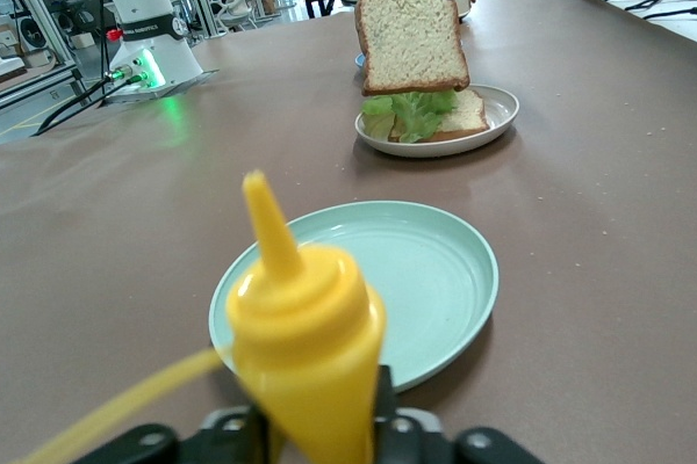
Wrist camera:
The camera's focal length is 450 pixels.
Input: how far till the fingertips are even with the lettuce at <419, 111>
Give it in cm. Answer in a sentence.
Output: The forward offset of the lettuce at <419, 111> from the gripper's fingertips along the gripper's axis is 38.4cm.
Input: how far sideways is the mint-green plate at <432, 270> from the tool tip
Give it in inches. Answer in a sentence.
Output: Taken left-right from the claw, the mint-green plate at <432, 270> is located 2.5in to the right.
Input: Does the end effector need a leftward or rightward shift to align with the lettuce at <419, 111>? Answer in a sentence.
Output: Horizontally, the lettuce at <419, 111> is offset from the gripper to the right.
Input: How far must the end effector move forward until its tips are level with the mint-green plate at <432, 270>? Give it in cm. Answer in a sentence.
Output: Ignoring sideways offset, the mint-green plate at <432, 270> is ahead of the fingertips along the approach axis by 17.0cm.
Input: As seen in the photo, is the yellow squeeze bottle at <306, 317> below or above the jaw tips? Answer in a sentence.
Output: The yellow squeeze bottle at <306, 317> appears above the jaw tips in the photo.
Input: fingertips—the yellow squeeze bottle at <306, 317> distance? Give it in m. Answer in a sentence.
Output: From the end effector fingertips to the yellow squeeze bottle at <306, 317> it is 0.080m.
